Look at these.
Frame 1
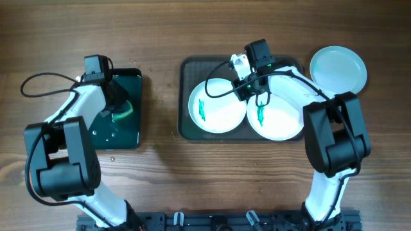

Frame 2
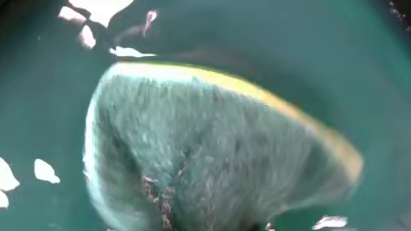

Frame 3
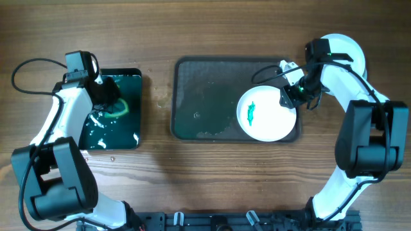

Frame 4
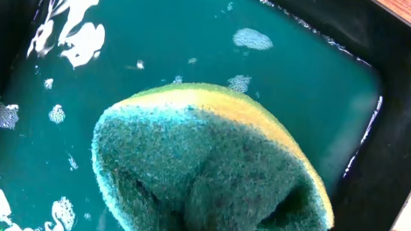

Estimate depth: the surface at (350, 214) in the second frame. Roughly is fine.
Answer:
Looks like 10 centimetres.
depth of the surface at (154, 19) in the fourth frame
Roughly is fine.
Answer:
I'd estimate 13 centimetres.
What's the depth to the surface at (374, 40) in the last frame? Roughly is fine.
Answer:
About 13 centimetres from the camera.
